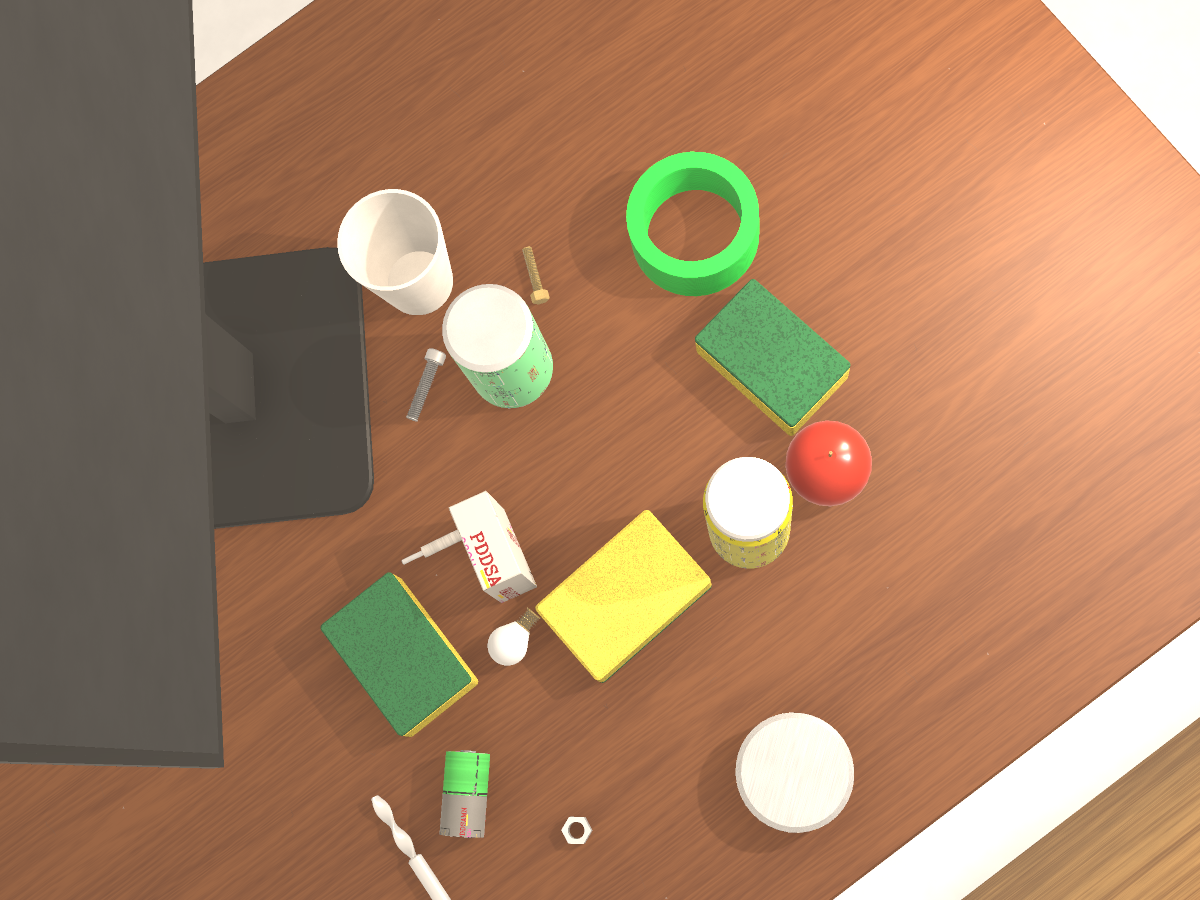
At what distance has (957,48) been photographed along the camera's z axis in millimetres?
1283

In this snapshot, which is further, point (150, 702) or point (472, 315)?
point (472, 315)

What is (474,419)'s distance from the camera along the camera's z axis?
49.66 inches

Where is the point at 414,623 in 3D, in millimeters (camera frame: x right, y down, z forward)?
(-139, 130, 1197)

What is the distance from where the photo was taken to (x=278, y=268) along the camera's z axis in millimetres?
1293

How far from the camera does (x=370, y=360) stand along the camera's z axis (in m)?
1.280

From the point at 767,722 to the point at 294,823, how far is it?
367 millimetres

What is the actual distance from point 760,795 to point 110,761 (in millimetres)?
472

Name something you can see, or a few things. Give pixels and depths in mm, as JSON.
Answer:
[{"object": "bolt", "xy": [425, 382], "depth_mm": 1260}, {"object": "nut", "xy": [568, 834], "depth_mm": 1179}]

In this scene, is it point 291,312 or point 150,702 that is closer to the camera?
point 150,702

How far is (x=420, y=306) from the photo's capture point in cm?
125.2

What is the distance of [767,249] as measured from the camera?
1.265 m

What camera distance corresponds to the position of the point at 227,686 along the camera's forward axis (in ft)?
4.061

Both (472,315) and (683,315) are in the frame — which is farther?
(683,315)

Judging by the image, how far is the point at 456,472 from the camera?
4.115ft

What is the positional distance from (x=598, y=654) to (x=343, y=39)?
22.18 inches

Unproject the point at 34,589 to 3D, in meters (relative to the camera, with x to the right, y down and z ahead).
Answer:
(-0.289, 0.071, 0.816)

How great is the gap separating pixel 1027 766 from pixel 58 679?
4.687 feet
